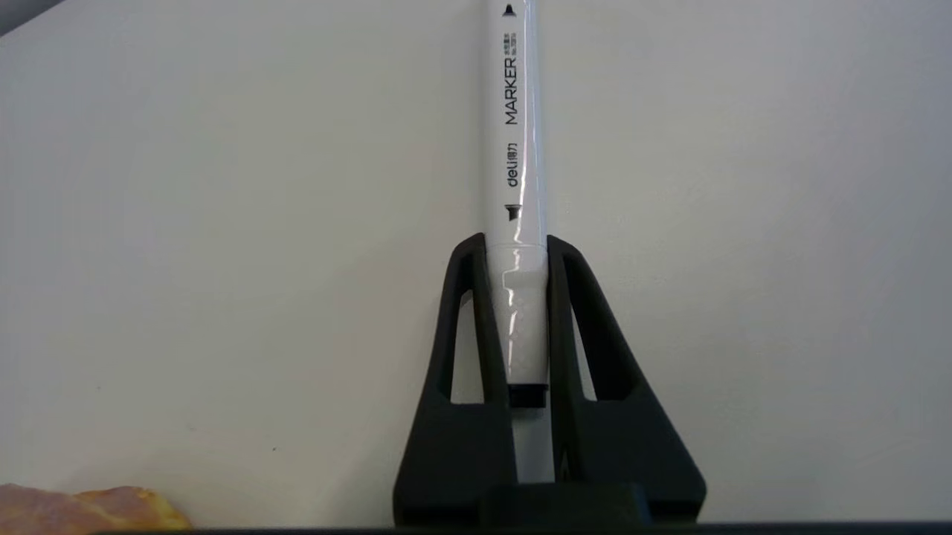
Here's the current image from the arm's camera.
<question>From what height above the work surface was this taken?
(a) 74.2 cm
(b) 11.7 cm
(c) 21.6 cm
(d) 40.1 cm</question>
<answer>b</answer>
